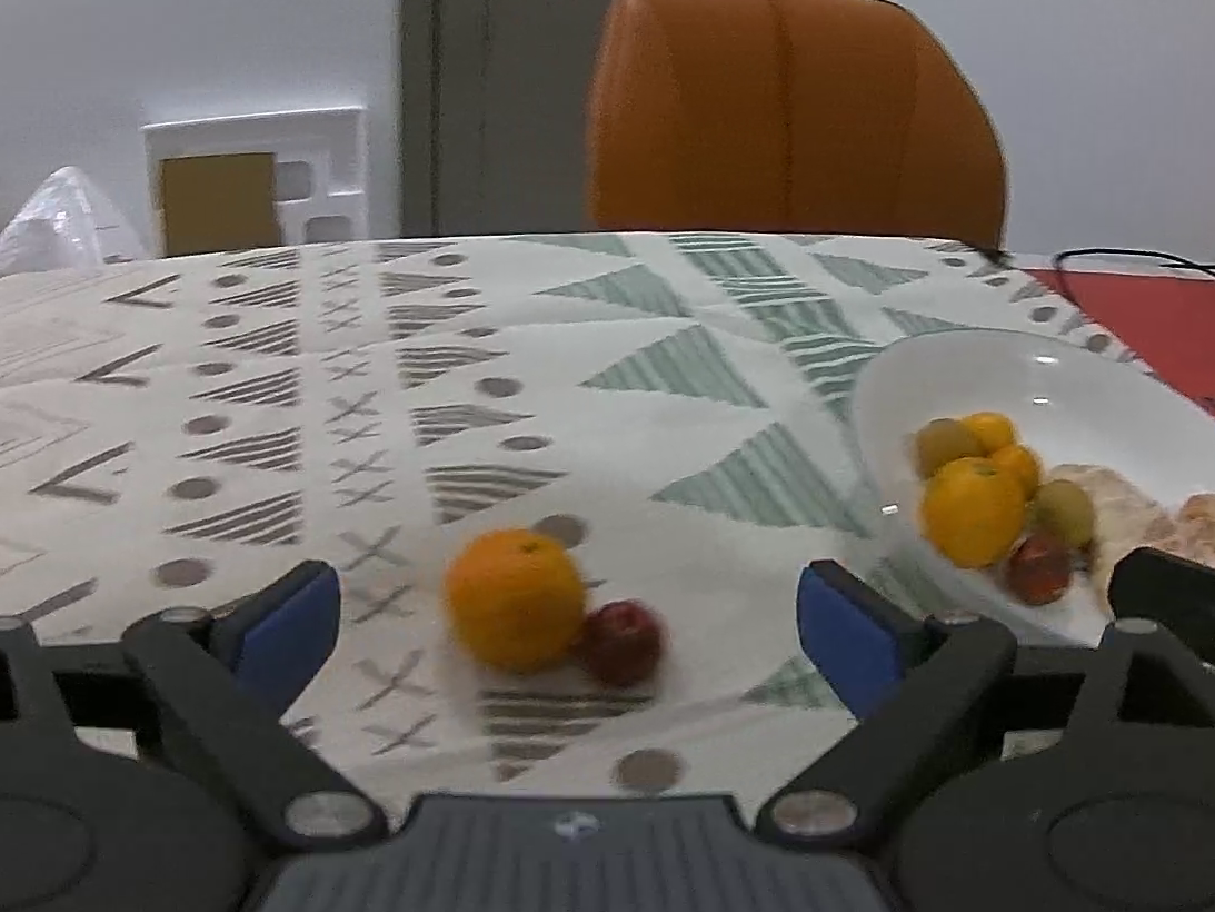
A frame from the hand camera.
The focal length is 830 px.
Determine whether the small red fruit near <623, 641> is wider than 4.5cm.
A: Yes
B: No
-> B: No
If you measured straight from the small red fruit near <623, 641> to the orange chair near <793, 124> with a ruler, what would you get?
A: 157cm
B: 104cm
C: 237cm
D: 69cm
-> D: 69cm
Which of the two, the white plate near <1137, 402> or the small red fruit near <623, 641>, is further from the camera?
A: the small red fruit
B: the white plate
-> B: the white plate
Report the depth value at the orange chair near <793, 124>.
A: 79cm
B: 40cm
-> A: 79cm
